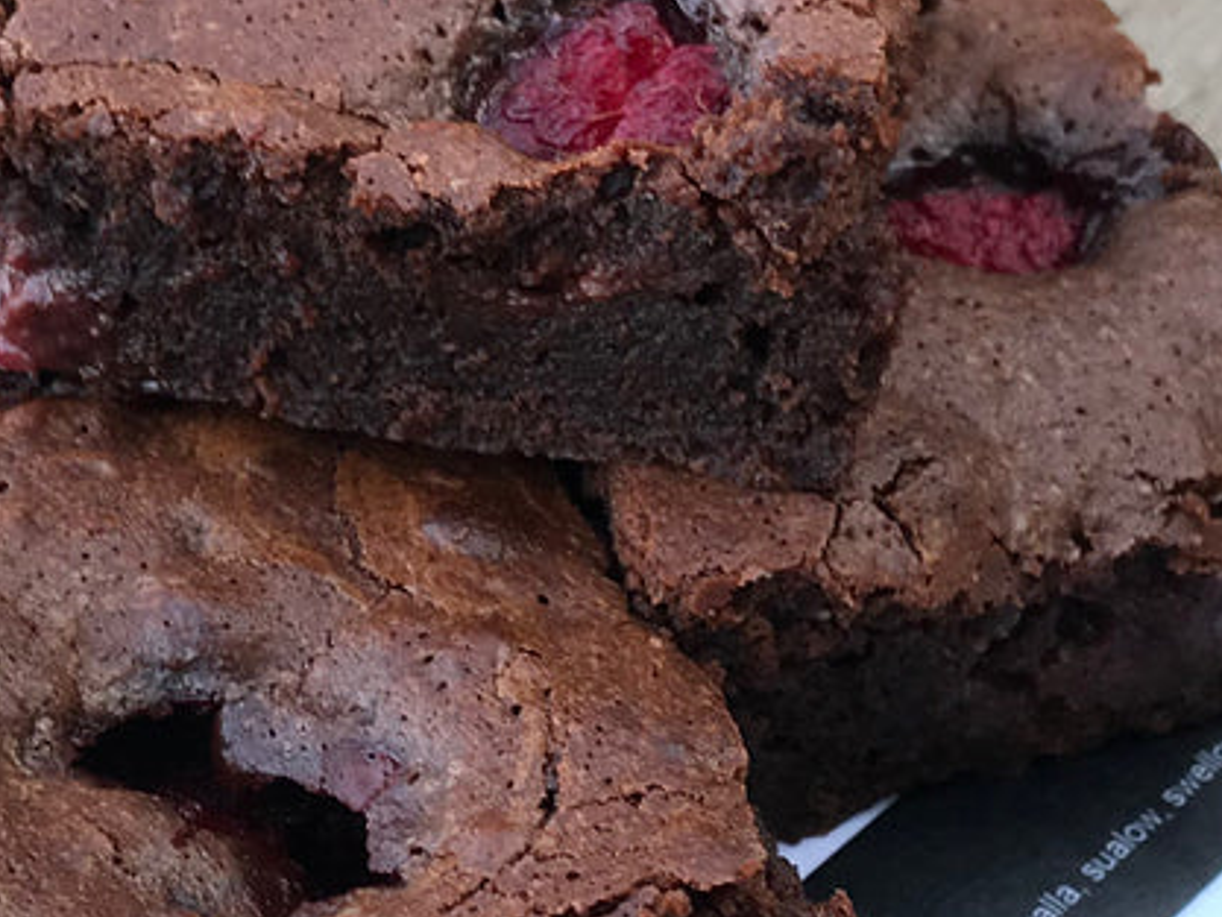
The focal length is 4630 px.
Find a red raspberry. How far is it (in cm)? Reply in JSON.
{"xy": [608, 83], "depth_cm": 31.9}
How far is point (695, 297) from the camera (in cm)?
32.1
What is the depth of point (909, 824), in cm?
34.5
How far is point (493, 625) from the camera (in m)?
0.316
